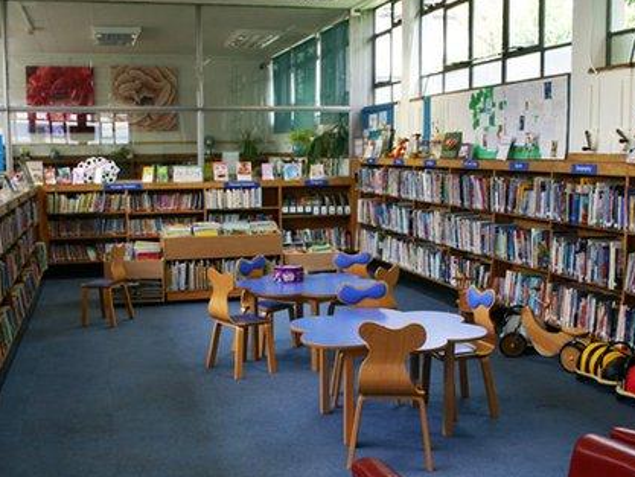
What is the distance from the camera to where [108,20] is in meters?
12.6

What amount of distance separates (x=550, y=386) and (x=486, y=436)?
1.32 m

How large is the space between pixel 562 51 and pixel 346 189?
4.98 metres

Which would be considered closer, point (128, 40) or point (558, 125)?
point (558, 125)

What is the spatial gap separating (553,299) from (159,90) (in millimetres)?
8081

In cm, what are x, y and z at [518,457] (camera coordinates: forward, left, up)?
(474, -119, -129)

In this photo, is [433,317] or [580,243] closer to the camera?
[433,317]

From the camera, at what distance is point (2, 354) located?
621cm

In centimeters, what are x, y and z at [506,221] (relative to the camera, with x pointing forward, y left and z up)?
(819, -192, 17)

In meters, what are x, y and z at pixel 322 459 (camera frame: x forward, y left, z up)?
(4.73, -0.03, -1.30)

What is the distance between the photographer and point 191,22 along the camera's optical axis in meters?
12.4

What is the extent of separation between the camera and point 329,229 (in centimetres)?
1196

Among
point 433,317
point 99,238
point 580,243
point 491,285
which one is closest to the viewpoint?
point 433,317

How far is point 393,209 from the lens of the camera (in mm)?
10490

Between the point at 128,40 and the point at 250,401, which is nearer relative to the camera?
the point at 250,401

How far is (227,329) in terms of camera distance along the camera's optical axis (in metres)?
8.14

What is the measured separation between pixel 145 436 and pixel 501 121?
194 inches

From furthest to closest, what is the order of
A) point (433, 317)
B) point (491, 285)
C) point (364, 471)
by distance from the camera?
point (491, 285) → point (433, 317) → point (364, 471)

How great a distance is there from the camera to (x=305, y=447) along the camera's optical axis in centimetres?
493

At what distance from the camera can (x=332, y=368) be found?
576 cm

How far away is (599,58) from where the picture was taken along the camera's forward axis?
6.88 meters

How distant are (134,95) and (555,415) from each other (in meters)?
9.75

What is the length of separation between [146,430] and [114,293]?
4423 millimetres
